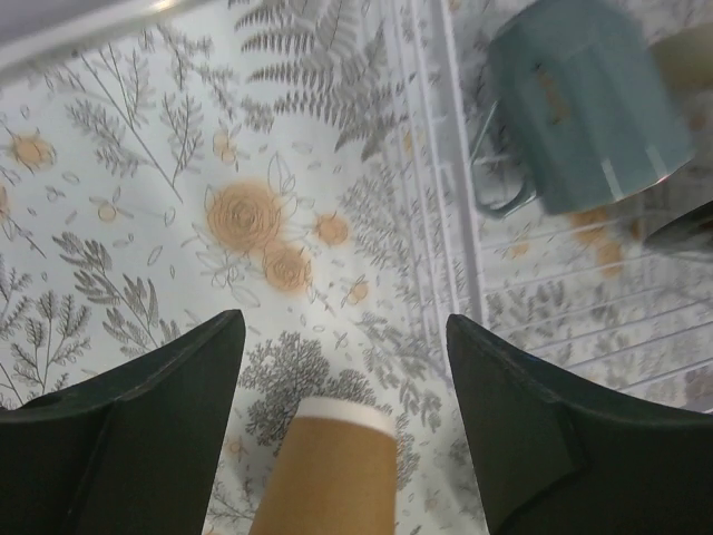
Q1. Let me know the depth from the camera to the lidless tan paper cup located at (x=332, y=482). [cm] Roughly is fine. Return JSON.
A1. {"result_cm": 22}

